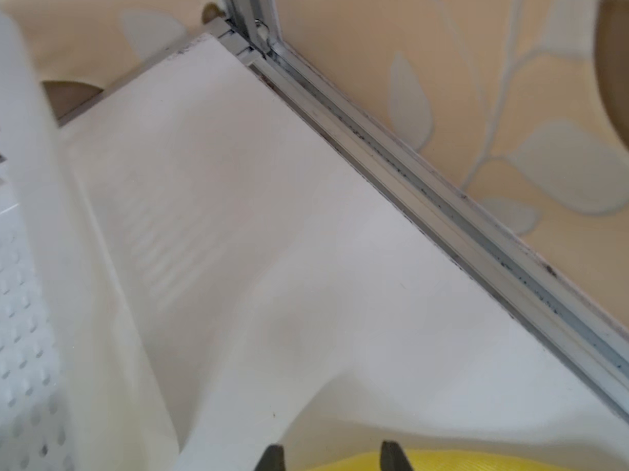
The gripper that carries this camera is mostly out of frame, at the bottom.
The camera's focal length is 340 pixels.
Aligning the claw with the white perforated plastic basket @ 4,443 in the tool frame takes 16.9 centimeters left and 6.7 centimeters down.
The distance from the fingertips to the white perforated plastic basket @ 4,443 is 19.1 centimeters.
